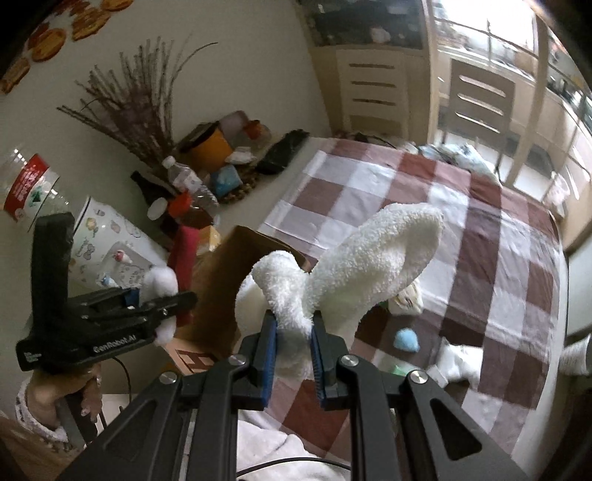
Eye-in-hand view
Q1. Under 0.1m from the camera, the spot at x=309, y=386?
[a] Yes [b] No
A1. b

Q2. What's the camera's distance to the spot at x=241, y=251?
[a] 0.544m [b] 0.380m [c] 0.186m [d] 0.266m
A2. b

Q3. What's the as-the-crow-flies distance from the spot at x=327, y=225 to the spot at x=309, y=386?
[a] 0.333m [b] 0.527m
A3. a

Q4. Which object, the spot at x=478, y=187 or the spot at x=399, y=245, has more distance to the camera?
[a] the spot at x=399, y=245 [b] the spot at x=478, y=187
A4. b

Q5. Not the pixel distance, the real one: how far is the spot at x=478, y=187 from the spot at x=399, y=245?
[a] 0.355m [b] 0.539m
A5. b

Q6. Please report the distance between the lens and the spot at x=327, y=225.
[a] 0.496m [b] 0.296m
A6. a

Q7. Checking: how far is the spot at x=285, y=187 from my camera right now?
[a] 0.592m [b] 4.965m [c] 1.202m [d] 2.443m
A7. a

Q8. how far is it the spot at x=183, y=237 to the spot at x=285, y=187
[a] 0.399m [b] 0.183m [c] 0.869m [d] 1.894m
A8. a

